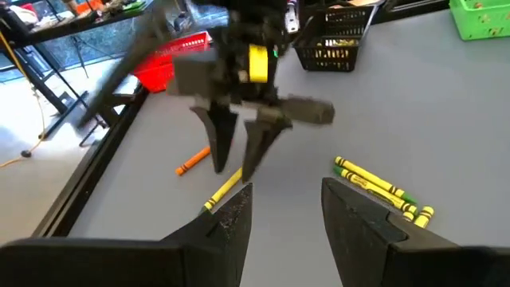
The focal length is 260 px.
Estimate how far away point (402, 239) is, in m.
0.058
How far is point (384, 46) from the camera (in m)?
0.460
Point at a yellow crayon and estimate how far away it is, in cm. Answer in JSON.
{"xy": [346, 174], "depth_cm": 27.8}
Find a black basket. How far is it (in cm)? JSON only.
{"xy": [331, 24], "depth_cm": 52.4}
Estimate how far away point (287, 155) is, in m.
0.327
